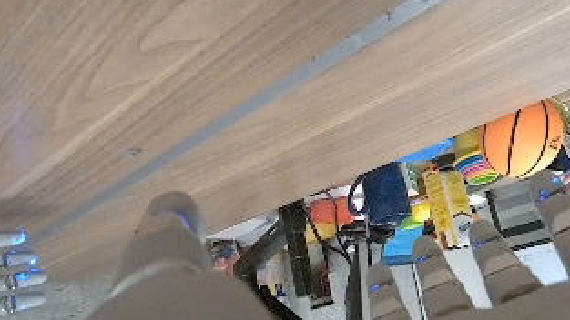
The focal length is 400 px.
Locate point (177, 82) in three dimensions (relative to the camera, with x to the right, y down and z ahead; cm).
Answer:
(-7.4, -5.0, 32.6)

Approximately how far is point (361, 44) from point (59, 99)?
216 mm

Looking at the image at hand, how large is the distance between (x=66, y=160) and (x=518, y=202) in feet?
6.534

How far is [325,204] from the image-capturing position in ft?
2.941

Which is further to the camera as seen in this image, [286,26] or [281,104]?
[281,104]

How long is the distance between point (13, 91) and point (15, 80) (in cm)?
1.4

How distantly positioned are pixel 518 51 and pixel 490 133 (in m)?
0.196

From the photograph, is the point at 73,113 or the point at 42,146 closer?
the point at 73,113

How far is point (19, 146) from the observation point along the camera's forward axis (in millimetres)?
385

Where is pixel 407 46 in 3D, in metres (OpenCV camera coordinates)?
(0.096, -0.081, 0.311)

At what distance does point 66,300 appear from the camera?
0.998 metres

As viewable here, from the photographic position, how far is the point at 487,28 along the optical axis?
0.299 metres

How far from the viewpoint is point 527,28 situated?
30.4cm

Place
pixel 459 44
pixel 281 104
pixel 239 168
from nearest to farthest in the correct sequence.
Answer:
pixel 459 44, pixel 281 104, pixel 239 168

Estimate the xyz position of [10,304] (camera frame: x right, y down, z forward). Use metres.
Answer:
(-0.282, 0.145, 0.483)

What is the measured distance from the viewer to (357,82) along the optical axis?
0.354m

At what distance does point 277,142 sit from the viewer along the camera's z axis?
445 mm

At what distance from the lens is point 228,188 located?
1.813 feet

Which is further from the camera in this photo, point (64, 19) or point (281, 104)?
point (281, 104)

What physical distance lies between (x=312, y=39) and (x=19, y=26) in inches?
6.42

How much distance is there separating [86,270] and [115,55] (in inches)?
28.38

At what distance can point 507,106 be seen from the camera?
43.3 cm

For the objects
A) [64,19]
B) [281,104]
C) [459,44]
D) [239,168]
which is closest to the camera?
[64,19]
